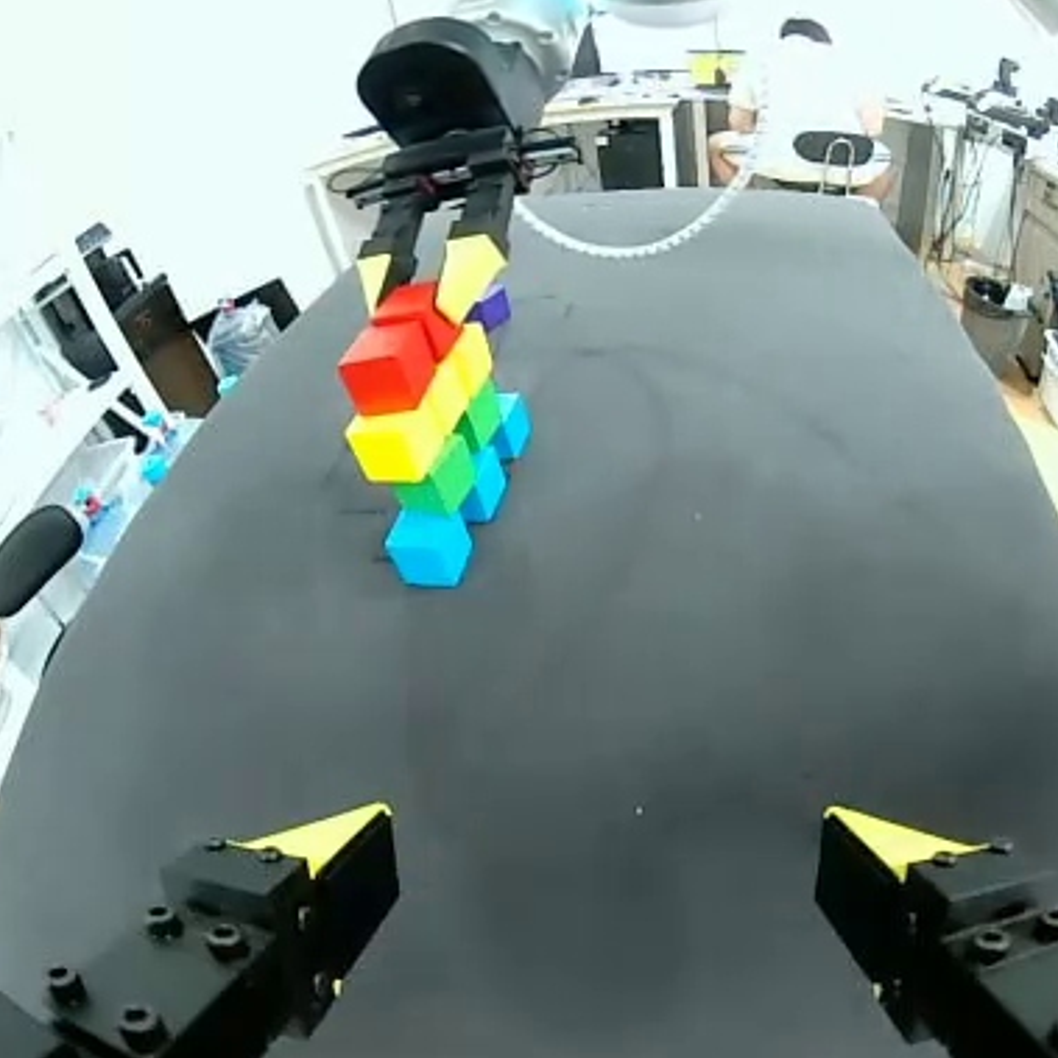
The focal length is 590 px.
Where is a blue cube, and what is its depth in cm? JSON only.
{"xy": [425, 545], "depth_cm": 27.0}
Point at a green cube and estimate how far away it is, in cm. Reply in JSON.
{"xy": [445, 489], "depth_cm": 26.8}
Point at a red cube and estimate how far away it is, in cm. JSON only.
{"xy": [389, 367], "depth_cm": 21.8}
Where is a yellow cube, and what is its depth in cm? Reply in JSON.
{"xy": [470, 353], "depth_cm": 27.4}
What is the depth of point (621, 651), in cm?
26.0
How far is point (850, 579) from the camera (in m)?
0.268
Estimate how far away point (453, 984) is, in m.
0.182
